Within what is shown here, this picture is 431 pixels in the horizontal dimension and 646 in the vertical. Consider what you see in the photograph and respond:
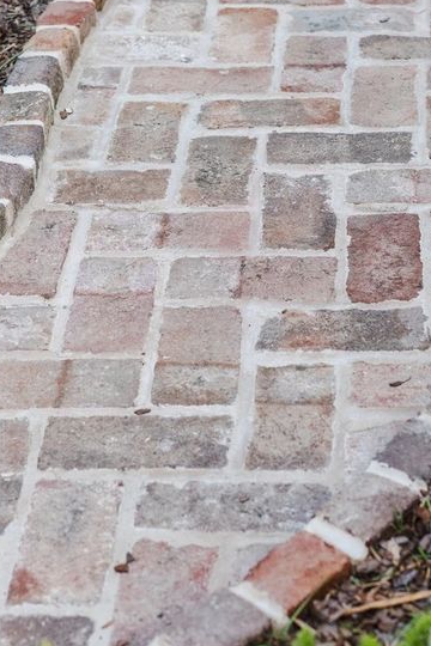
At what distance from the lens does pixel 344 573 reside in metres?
2.47

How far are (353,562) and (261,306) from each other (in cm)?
92

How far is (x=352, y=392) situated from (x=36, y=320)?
75 centimetres

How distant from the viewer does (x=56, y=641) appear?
2552 mm

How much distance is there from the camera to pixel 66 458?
2.93 metres

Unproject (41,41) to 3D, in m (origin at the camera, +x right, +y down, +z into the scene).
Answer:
(-0.49, -0.79, 4.07)

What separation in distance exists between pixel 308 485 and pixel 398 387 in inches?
13.2

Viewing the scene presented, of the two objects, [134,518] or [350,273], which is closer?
[134,518]

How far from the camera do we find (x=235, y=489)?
112 inches

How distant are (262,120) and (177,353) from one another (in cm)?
95

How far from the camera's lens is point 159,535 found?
274 centimetres

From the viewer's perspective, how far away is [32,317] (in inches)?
130

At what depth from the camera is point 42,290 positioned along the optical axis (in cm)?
338

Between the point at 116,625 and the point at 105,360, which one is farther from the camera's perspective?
the point at 105,360

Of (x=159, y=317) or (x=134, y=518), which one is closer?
(x=134, y=518)

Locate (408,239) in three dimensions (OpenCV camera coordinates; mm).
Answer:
(458, -197, 3443)

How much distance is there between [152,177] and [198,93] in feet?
1.36

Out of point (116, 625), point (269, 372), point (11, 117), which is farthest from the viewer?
point (11, 117)

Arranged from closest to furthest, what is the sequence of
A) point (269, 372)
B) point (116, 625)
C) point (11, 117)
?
point (116, 625)
point (269, 372)
point (11, 117)

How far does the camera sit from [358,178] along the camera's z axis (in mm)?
3649

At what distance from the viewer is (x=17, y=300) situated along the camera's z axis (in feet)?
11.0

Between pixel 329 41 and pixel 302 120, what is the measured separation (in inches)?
17.0

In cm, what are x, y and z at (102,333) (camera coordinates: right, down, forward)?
(-25, 2, 325)
